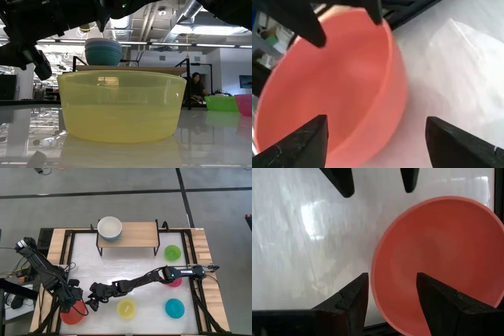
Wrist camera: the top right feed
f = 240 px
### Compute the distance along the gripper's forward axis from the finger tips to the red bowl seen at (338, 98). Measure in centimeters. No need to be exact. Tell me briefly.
About 14 cm along the axis.

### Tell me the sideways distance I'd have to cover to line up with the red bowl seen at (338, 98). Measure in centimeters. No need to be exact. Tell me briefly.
Best guess: 3 cm to the left.

